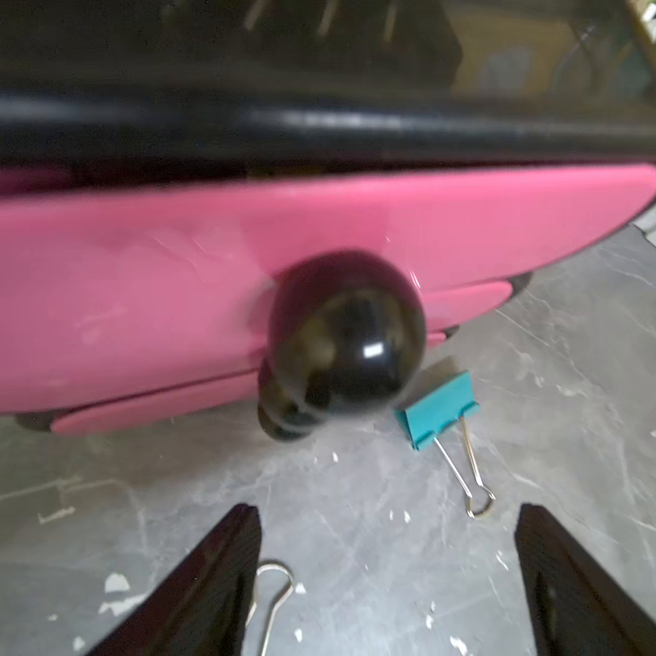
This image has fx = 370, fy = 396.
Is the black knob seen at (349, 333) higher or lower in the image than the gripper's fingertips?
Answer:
higher
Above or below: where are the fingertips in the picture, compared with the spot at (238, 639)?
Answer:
above
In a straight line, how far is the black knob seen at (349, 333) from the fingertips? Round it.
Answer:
0.06m
